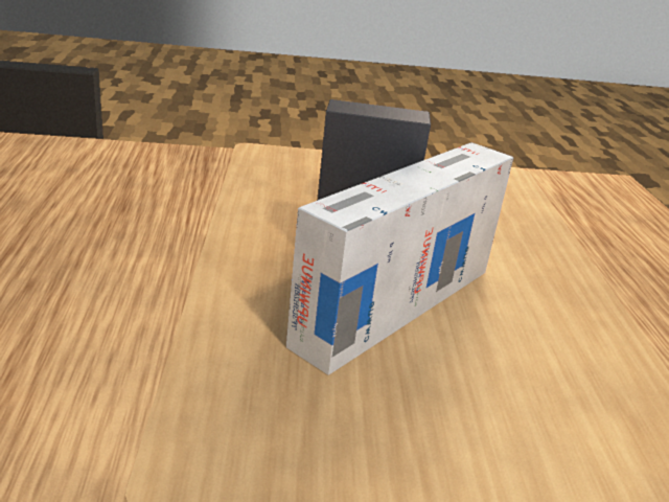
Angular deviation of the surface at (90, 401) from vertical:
90°
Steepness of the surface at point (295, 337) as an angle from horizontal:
90°
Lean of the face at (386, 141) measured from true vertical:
0°
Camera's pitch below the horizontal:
29°
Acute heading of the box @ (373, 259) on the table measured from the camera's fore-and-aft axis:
38°
